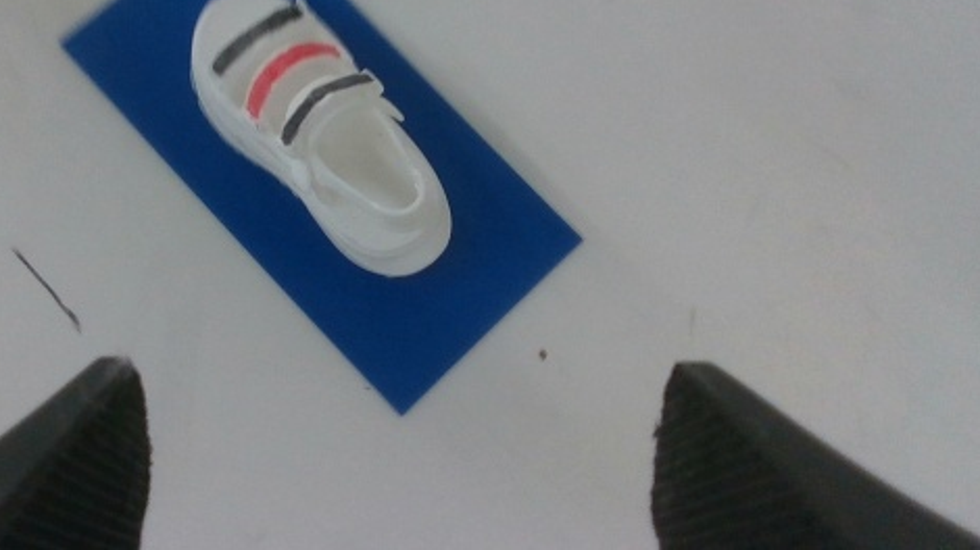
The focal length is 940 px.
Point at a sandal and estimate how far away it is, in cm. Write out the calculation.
Pixel: (324, 136)
Opposite edges: (205, 6), (437, 257)
Size in pixels = sqrt((437 - 205)^2 + (257 - 6)^2) = 342 px
Physical size: about 12.9 cm
Distance = focal length * physical size / size in pixels = 940 * 12.9 / 342 = 35.5 cm
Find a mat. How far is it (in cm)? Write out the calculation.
Pixel: (501, 269)
Opposite edges: (230, 230), (410, 63)
Size in pixels = sqrt((410 - 230)^2 + (230 - 63)^2) = 246 px
Physical size: about 9.9 cm
Distance = focal length * physical size / size in pixels = 940 * 9.9 / 246 = 37.8 cm
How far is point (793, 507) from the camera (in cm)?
8.6
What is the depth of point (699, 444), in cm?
10.5
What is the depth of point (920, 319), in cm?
37.3
